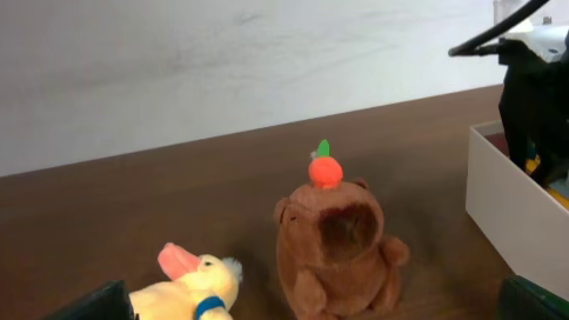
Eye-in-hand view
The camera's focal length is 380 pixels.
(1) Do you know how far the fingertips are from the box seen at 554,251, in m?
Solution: 0.217 meters from the fingertips.
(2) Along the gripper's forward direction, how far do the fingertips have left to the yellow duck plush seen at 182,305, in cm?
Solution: I'd say 12.1 centimeters.
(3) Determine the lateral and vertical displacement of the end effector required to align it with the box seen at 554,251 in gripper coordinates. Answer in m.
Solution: It's 0.154 meters right and 0.087 meters down in the gripper's frame.
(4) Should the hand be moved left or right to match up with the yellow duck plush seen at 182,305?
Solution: Left, as far as I can tell.
